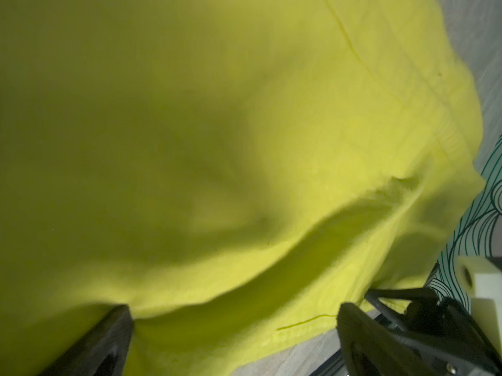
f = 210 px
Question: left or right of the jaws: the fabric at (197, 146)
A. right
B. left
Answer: B

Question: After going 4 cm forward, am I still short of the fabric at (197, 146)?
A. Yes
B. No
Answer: B

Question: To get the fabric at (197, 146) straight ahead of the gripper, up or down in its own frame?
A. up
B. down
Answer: A

